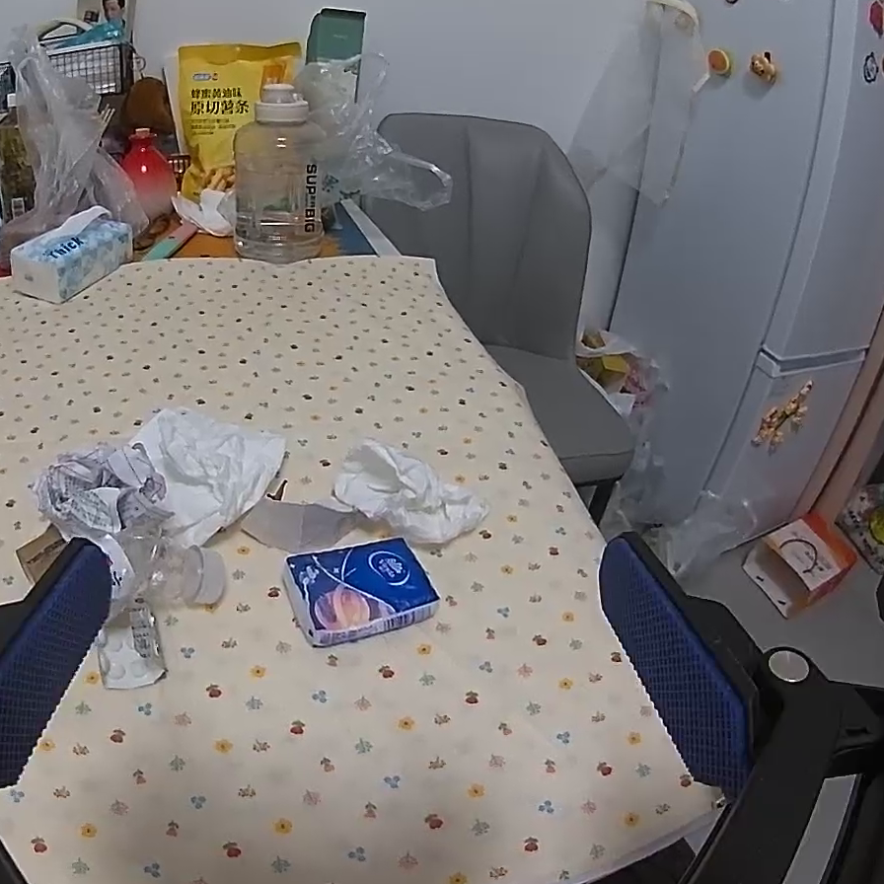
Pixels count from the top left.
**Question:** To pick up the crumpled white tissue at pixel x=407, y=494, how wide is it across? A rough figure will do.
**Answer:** That'd be about 5 centimetres.

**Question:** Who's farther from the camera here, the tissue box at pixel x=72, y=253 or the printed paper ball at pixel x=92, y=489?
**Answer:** It would be the tissue box.

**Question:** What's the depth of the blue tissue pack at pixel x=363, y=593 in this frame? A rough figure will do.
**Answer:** The camera is 32 centimetres from the blue tissue pack at pixel x=363, y=593.

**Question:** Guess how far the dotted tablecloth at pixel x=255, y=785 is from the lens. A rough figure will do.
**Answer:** It's about 23 centimetres away.

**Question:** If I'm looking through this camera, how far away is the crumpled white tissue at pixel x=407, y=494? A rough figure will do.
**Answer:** It's 37 centimetres away.

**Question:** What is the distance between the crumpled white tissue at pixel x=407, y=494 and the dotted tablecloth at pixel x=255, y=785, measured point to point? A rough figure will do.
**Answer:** Somewhere around 20 centimetres.

